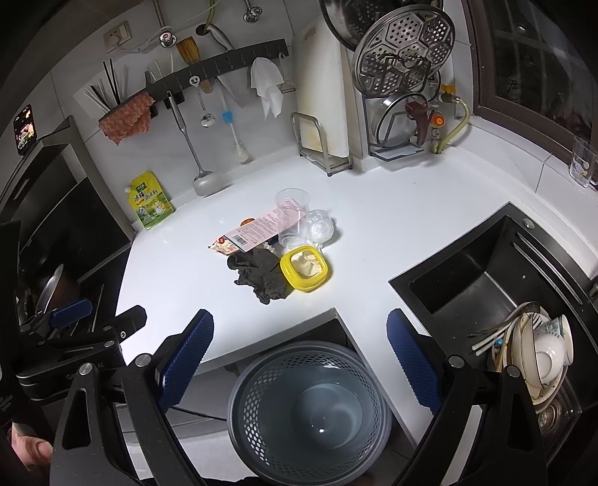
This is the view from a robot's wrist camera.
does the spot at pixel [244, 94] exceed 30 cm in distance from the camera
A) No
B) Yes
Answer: B)
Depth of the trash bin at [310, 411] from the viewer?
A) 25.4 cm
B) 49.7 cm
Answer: B)
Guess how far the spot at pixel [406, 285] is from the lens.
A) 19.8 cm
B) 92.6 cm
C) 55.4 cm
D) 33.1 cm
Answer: D)
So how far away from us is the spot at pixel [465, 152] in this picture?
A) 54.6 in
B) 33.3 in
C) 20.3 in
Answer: C)
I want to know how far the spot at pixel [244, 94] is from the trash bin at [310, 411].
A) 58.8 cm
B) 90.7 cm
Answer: B)
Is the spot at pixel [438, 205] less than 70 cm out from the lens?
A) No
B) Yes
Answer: B)
